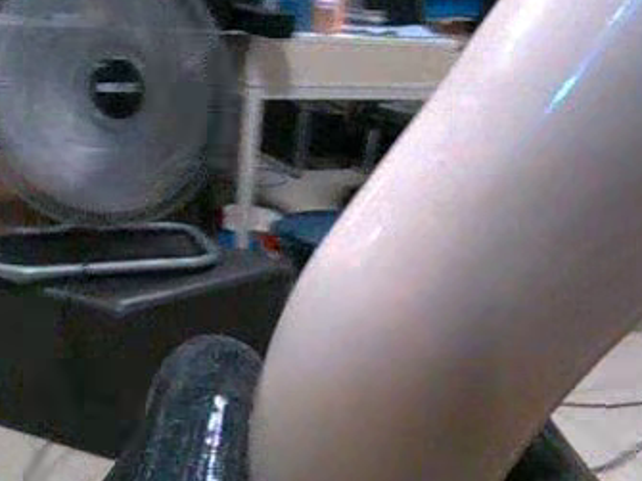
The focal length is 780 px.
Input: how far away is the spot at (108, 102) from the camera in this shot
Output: around 1171 mm
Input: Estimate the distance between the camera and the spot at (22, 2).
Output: around 1107 mm
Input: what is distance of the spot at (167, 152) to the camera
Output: around 1244 mm
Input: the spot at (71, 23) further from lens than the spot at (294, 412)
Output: yes
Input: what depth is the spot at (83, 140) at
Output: around 1174 mm
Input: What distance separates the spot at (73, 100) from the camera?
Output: around 1159 mm
